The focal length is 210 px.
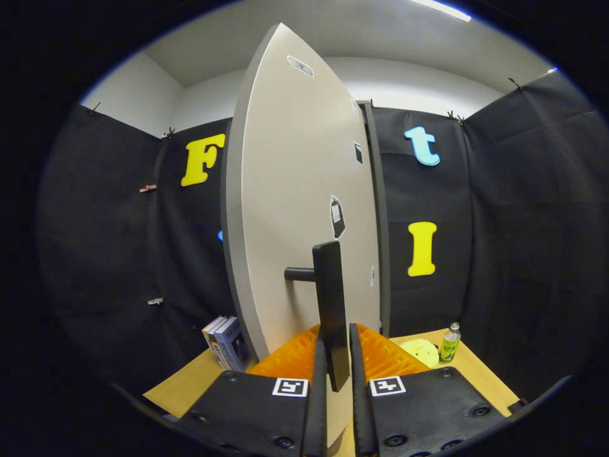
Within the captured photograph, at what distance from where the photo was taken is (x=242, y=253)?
0.111 meters

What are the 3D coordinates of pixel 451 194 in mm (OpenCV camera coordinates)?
(830, -238, 960)

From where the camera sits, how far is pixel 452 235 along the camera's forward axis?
0.969m

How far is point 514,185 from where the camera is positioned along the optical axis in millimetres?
574

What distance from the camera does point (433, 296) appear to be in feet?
3.304

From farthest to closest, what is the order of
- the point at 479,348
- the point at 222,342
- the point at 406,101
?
the point at 406,101
the point at 479,348
the point at 222,342

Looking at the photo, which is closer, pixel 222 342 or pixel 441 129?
pixel 222 342

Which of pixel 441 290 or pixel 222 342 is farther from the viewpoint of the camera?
pixel 441 290

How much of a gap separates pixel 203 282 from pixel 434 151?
144.8 centimetres

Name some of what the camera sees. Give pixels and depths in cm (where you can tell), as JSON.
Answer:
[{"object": "green bottle", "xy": [450, 343], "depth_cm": 48.0}, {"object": "wooden tabletop", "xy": [474, 375]}, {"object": "black upright bar handle", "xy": [329, 305]}]

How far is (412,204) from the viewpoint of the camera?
3.252 feet

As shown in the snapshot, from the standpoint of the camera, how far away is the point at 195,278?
0.849m

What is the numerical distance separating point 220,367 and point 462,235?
4.662 ft

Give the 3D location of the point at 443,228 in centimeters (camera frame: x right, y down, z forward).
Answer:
(76.7, -0.5, 97.6)

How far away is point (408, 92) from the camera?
3.259 feet

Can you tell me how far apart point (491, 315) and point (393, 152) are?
120.9 cm

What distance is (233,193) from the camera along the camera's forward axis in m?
0.113

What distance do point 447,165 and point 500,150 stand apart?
361 millimetres
